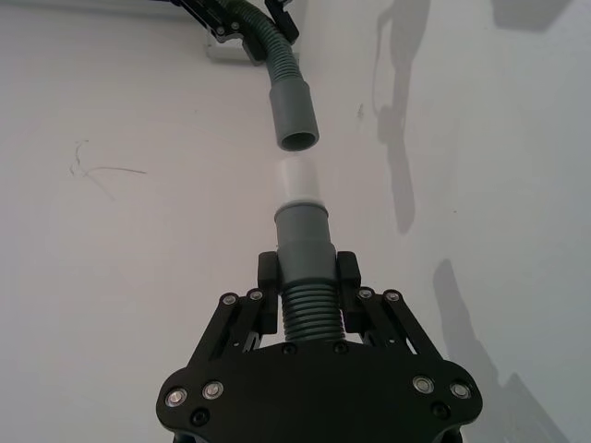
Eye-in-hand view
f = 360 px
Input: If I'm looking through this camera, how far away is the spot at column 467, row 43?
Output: About 18.2 cm.
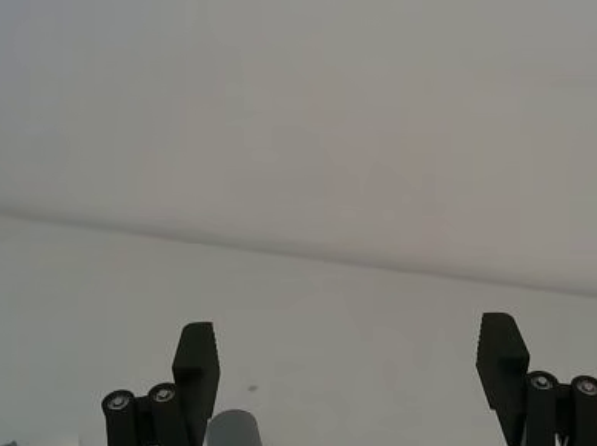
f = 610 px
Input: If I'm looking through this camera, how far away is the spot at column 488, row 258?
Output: About 44.8 cm.
